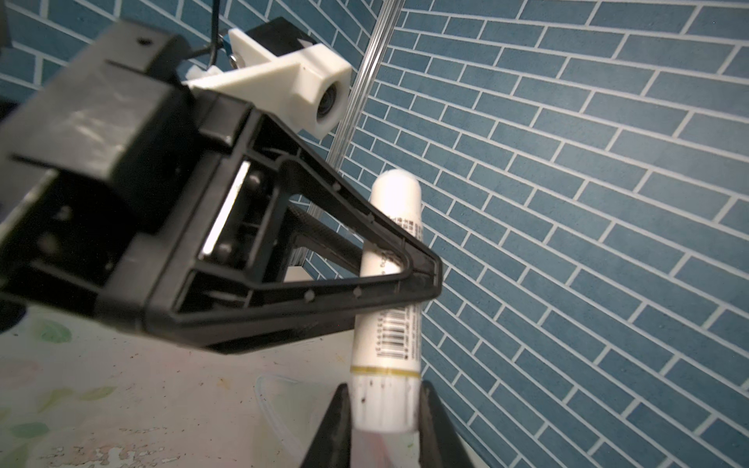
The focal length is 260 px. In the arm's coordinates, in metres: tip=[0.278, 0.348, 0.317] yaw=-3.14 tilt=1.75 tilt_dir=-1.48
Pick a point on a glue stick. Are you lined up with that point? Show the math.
Glue stick: pixel (395, 332)
Where the gripper would land, going straight down: (378, 396)
Offset right in the picture ≈ -0.005 m, after correcting for the viewing angle (in raw pixels, the point is right of the landing spot)
Offset up in the picture ≈ 0.001 m
Picture right, in the arm's axes = (cos(yaw), sin(yaw)) = (cos(-3.14), sin(-3.14)) = (-1.000, -0.002)
Picture up, in the arm's axes = (-sin(yaw), cos(yaw)) = (0.002, -1.000)
Move = offset right · picture right + offset up · picture up = -0.005 · (-1.000, -0.002) + 0.001 · (0.002, -1.000) = (0.005, -0.001) m
Target = tip + move = (0.278, 0.348) + (0.005, -0.001) = (0.283, 0.347) m
Distance to move = √(0.005² + (-0.001)²) = 0.005 m
Lined up (within 0.02 m)? 0.005 < 0.02, so yes
